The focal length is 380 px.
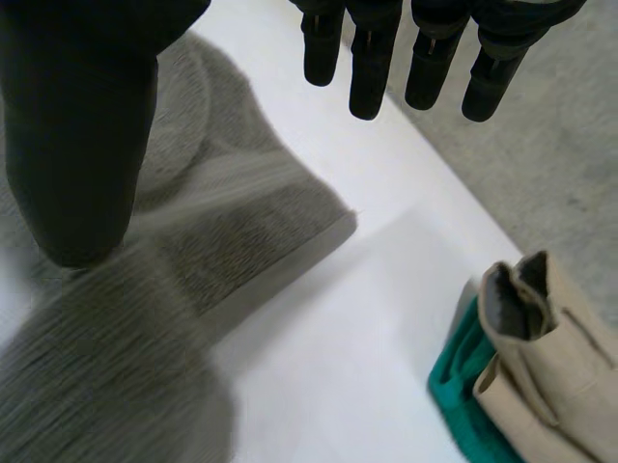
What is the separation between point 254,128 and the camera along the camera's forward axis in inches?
13.57

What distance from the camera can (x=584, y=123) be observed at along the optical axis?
1.772 feet

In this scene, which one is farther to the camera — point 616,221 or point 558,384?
point 616,221

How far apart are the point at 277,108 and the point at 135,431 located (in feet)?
1.048

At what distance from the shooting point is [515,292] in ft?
1.179

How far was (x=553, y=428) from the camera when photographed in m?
0.238

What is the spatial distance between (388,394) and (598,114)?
52.2 cm

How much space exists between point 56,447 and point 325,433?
13.2cm

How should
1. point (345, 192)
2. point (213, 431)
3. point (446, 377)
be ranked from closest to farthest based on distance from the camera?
point (213, 431) → point (446, 377) → point (345, 192)

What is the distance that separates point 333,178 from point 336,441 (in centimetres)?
23.7

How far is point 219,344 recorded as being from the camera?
20.7 cm

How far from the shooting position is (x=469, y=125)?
0.625m

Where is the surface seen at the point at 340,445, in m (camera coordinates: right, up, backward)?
(0.020, -0.124, -0.215)

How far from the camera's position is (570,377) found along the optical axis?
223 mm

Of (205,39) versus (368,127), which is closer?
(205,39)

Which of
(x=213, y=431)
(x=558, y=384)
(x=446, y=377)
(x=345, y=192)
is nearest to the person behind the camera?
(x=213, y=431)

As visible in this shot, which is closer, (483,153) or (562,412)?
(562,412)

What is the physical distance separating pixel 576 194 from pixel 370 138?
337mm

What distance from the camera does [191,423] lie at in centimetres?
17.3

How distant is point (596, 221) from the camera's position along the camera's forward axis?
0.564 m

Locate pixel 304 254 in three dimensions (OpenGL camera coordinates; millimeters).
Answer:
(-1, -20, -290)

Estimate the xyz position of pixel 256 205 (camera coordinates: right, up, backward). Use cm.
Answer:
(-3.6, 1.7, -28.3)

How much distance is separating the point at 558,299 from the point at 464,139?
1.423 ft
